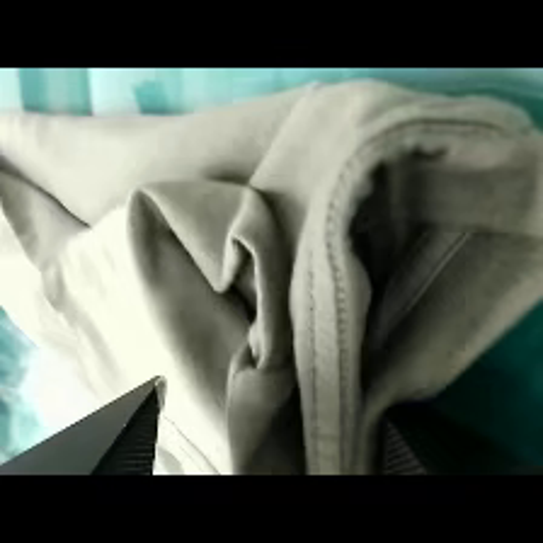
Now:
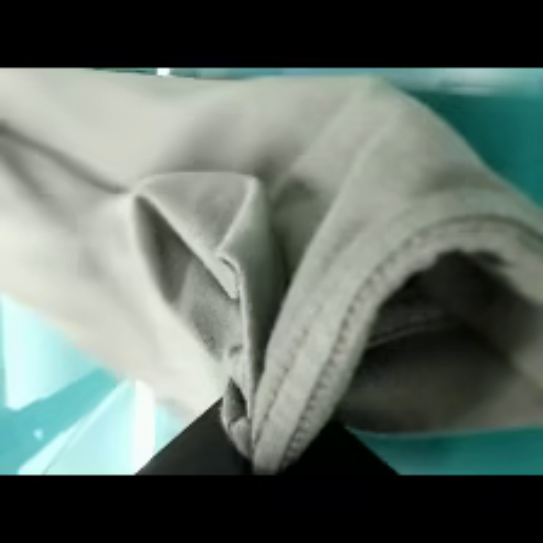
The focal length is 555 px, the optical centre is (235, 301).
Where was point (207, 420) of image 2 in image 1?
on the gripper
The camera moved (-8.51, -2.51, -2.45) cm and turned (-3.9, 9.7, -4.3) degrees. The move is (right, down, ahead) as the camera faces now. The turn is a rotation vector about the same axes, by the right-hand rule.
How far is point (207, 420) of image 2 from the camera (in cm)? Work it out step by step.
Same point in image 1: it moves with the camera, so can't triangulate
Depth: about 13.3 cm
